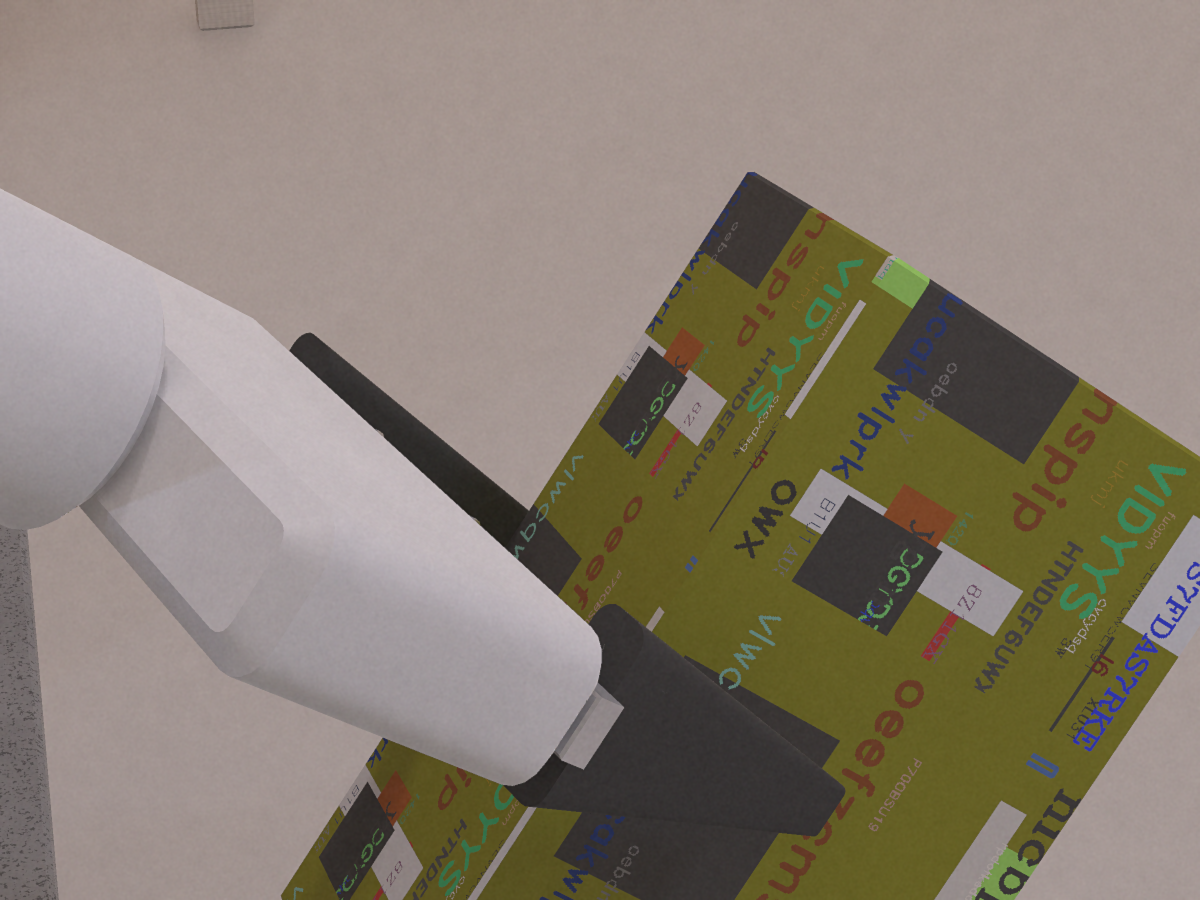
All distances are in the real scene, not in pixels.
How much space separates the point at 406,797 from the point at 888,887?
9.1 cm

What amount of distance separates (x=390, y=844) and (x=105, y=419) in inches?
5.79

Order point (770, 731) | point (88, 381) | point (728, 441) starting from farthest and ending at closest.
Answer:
point (728, 441) > point (770, 731) > point (88, 381)

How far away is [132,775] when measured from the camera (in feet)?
6.25

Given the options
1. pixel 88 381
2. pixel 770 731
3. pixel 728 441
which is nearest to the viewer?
pixel 88 381

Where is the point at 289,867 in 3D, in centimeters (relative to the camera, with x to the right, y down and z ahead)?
(-20.3, 27.2, 180.4)

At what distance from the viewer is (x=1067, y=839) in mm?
1821

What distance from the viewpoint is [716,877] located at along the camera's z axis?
0.49 m

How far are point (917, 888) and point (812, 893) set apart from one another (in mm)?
21

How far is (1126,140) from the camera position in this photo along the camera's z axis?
119.24 inches

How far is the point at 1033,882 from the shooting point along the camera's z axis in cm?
177.8

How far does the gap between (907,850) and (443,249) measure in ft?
7.52

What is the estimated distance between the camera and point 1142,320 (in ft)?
8.48

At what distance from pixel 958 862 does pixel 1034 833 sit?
0.051 ft

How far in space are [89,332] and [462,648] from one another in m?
0.07

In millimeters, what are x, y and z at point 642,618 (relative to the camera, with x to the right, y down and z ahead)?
(7, 29, 477)

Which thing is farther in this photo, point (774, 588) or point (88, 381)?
point (774, 588)

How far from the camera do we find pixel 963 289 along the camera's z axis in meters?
2.66

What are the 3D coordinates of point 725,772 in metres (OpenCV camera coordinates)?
(0.020, 0.052, 0.445)

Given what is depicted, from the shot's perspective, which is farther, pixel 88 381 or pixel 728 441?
pixel 728 441

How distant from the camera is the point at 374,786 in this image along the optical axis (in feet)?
1.75

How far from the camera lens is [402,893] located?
0.50 meters

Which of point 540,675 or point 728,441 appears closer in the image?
point 540,675
